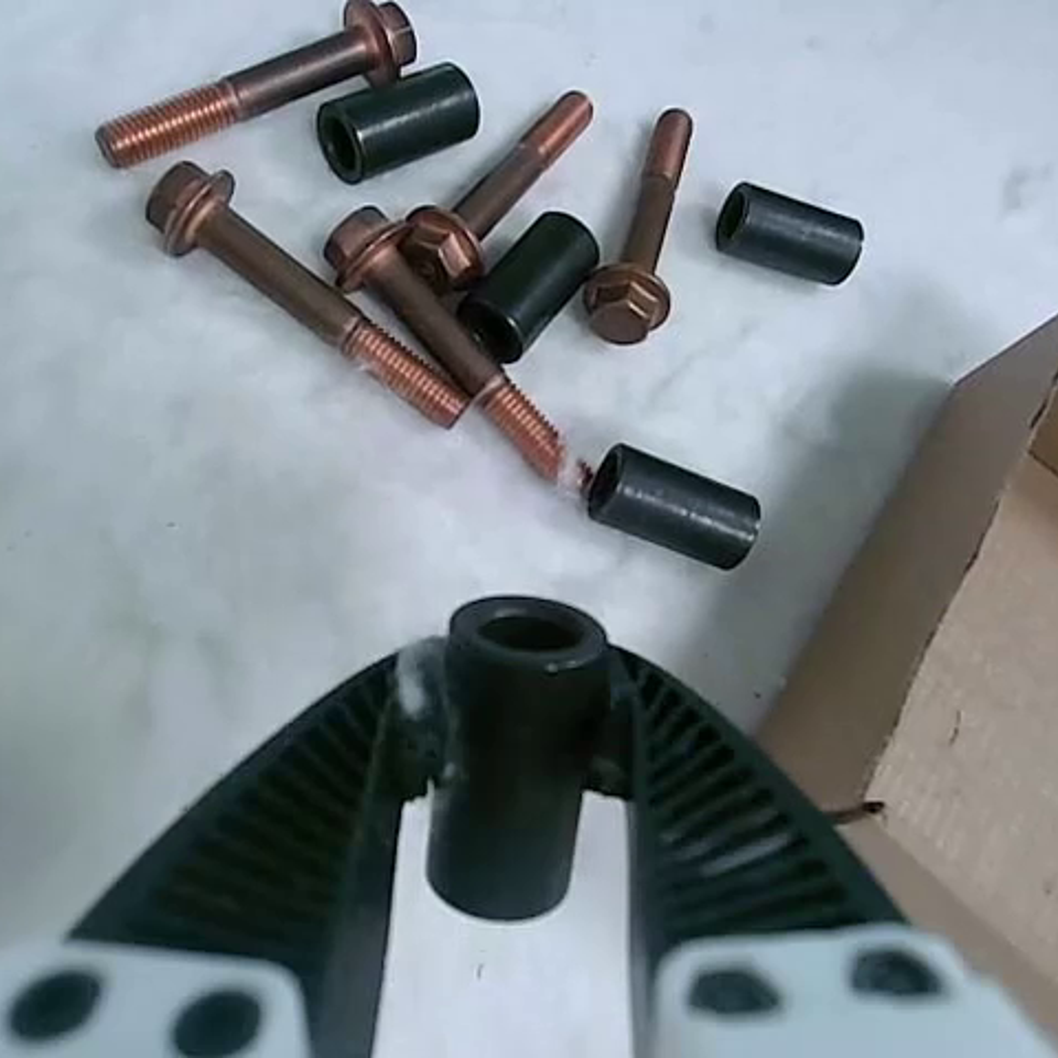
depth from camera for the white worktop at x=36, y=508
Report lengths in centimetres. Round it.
About 18 centimetres from the camera.
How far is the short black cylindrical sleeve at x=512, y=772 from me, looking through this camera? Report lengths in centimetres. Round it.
Close to 12 centimetres.
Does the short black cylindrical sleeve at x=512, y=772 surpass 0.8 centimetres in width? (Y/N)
Y.
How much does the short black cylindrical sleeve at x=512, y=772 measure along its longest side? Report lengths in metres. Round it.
About 0.04 metres.
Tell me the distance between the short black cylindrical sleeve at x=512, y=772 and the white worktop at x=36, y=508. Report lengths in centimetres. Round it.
Roughly 12 centimetres in a straight line.
